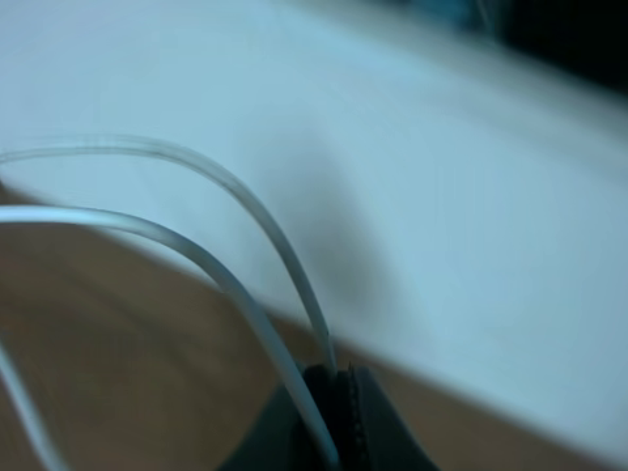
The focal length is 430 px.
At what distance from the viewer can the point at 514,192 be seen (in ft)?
1.100

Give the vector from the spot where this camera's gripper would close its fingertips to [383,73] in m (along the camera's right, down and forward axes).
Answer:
(0.050, -0.155, 0.221)

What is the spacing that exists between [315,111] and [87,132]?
0.921ft

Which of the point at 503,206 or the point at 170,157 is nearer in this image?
the point at 503,206

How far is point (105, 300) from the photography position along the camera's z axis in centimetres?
52.4

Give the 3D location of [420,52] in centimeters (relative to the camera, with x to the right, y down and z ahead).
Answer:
(7.9, -13.6, 31.3)

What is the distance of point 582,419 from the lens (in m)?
0.487

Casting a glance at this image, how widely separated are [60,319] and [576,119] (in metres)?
0.553

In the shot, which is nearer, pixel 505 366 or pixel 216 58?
pixel 216 58

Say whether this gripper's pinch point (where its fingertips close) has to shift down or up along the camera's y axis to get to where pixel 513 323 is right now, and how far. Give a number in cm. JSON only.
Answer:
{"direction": "down", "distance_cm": 5.7}

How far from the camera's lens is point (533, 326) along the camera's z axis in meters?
0.419

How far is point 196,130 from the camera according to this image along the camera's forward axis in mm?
415

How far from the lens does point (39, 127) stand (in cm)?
50.0

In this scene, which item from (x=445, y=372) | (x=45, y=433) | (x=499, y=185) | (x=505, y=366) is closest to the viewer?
(x=499, y=185)

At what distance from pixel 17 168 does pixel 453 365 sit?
0.619 m

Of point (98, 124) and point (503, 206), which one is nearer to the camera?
point (503, 206)

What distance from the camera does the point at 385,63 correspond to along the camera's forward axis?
31.4cm

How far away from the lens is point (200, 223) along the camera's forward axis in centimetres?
50.8

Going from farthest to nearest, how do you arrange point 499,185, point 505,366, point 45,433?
1. point 505,366
2. point 45,433
3. point 499,185

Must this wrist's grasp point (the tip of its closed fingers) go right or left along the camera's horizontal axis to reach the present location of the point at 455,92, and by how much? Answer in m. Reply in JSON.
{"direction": "right", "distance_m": 0.103}

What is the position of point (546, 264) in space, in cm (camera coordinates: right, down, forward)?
(20.6, 2.6, 36.8)

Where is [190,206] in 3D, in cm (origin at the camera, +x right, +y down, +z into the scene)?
(-14.2, -3.4, 49.5)

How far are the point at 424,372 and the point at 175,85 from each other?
438 mm

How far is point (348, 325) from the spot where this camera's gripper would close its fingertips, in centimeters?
44.7

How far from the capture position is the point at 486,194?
0.345m

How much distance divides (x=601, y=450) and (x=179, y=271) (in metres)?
0.587

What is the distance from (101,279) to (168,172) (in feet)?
0.587
